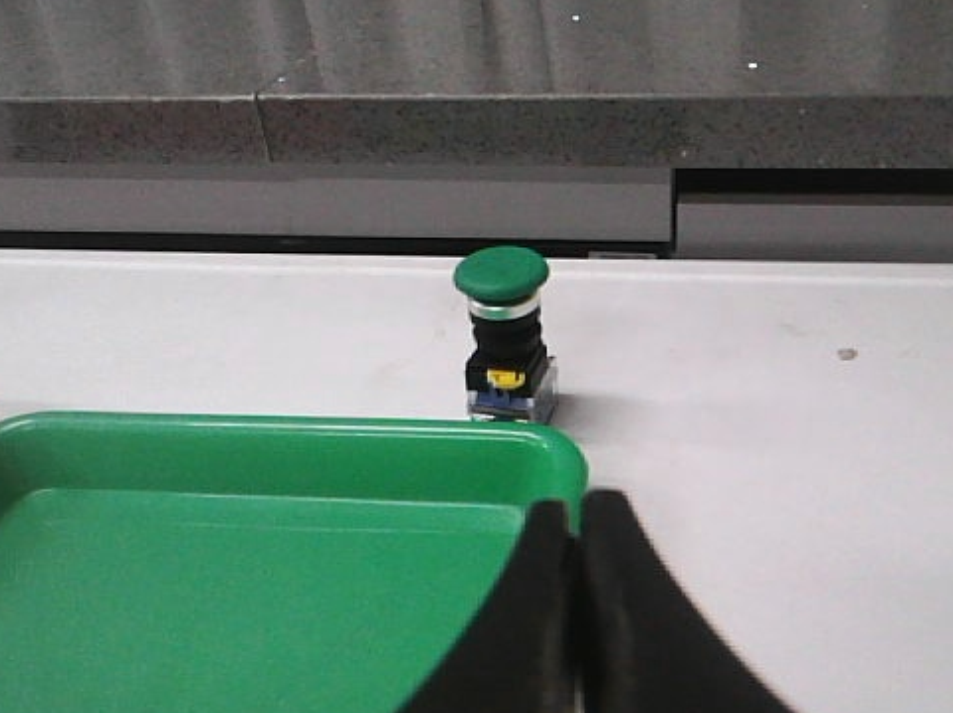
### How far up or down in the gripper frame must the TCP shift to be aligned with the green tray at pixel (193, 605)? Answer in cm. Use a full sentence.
Seen from the wrist camera, the green tray sits off the gripper axis vertically, at 14.7 cm down.

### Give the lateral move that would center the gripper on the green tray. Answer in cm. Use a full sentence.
Relative to the jaws, the side-to-side position of the green tray is 13.5 cm to the left.

